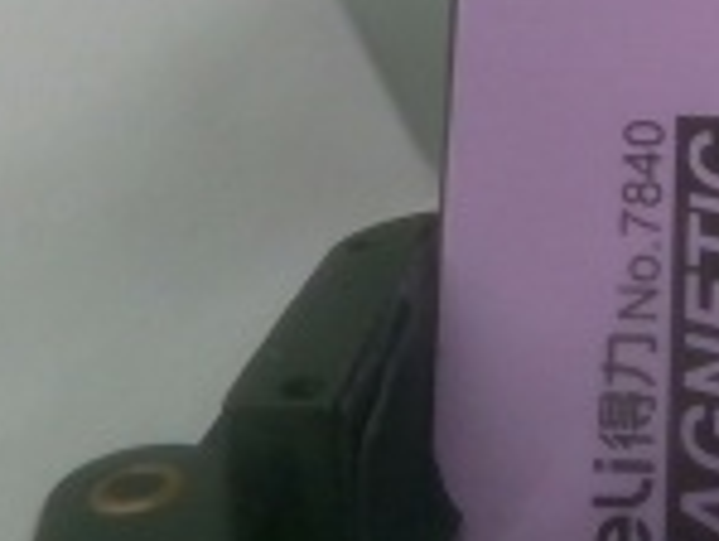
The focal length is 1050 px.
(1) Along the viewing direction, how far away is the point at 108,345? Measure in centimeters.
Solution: around 17.3 cm
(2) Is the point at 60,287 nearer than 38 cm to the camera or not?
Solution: yep
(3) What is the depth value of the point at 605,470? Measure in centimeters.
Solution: around 7.8 cm
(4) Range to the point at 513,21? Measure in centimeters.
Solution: around 8.6 cm
